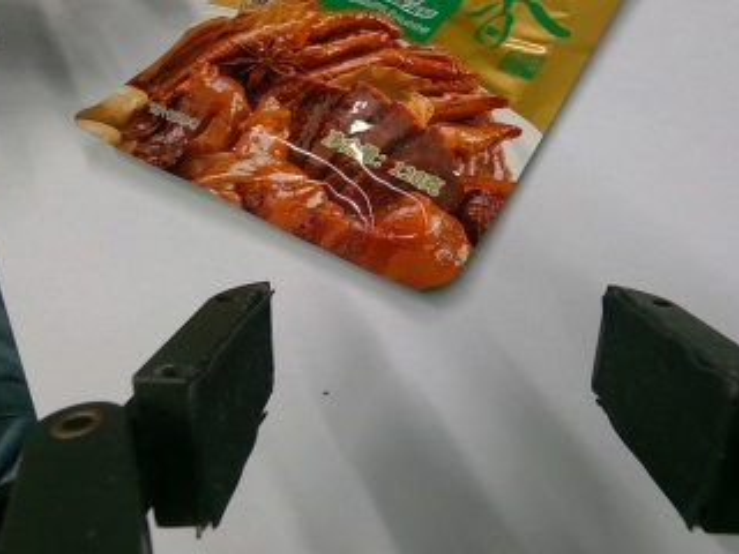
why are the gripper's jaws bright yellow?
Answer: they're not yellow, they're black
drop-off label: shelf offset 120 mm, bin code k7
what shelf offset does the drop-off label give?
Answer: the label gives a shelf offset of 120 mm.
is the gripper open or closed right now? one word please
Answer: open
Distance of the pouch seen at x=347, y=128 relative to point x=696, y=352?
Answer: 13.0 cm
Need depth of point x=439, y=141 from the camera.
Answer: 16.5 cm
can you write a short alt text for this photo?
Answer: a shiny food packet lies on a pale surface in front of a robot gripper's dark jaws.
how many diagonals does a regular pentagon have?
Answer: a regular pentagon has five diagonals.
